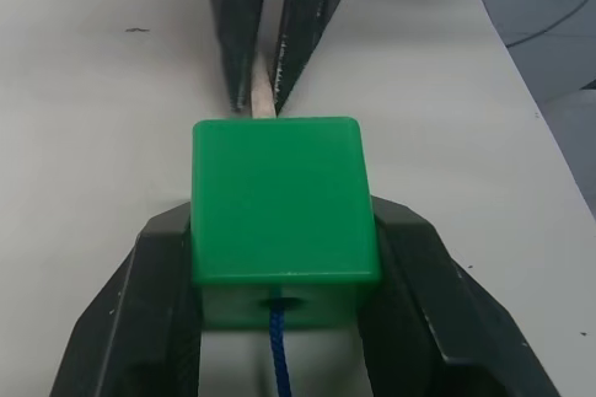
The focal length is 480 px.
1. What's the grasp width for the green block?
Probably around 28 mm.
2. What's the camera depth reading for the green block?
About 74 mm from the camera.
